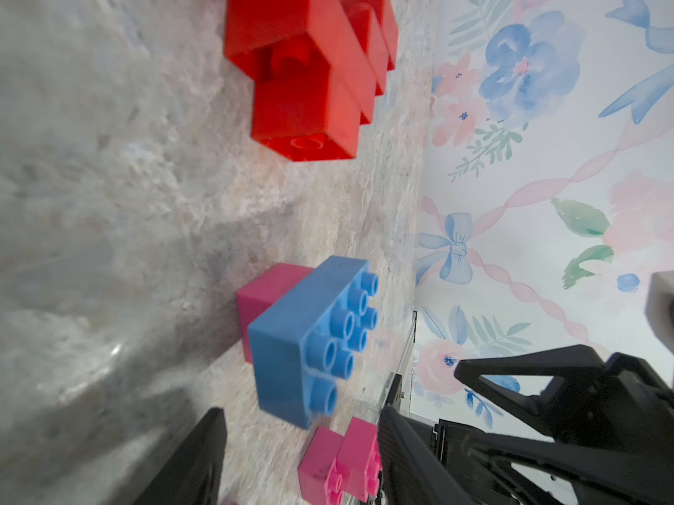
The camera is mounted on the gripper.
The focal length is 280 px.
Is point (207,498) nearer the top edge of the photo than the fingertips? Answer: No.
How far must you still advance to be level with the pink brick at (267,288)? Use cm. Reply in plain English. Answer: In the gripper's forward direction, the gap from the tips to the pink brick at (267,288) measures 2.4cm.
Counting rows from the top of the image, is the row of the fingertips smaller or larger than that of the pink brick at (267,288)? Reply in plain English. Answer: The row number is larger for the fingertips.
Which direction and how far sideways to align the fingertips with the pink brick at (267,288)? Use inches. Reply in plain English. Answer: For the fingers to line up with the pink brick at (267,288), the hand should shift 0.5in left.
